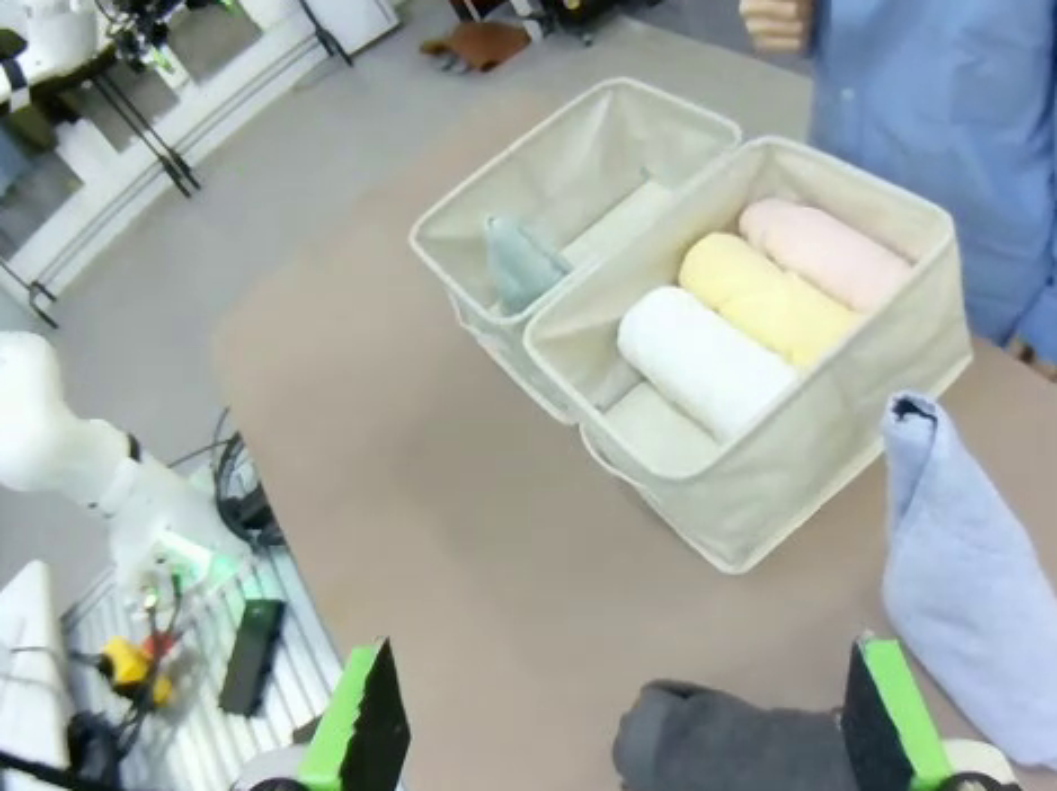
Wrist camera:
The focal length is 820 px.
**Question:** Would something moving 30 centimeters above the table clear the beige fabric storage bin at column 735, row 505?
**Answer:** yes

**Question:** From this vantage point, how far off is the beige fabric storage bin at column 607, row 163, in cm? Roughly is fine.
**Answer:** It's roughly 85 centimeters from the lens.

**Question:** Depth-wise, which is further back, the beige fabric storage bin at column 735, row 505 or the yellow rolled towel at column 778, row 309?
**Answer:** The yellow rolled towel is the farther one.

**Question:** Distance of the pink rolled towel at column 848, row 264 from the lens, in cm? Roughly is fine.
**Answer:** Around 62 centimeters.

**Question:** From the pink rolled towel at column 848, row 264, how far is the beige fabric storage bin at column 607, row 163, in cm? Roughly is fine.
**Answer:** My estimate is 34 centimeters.

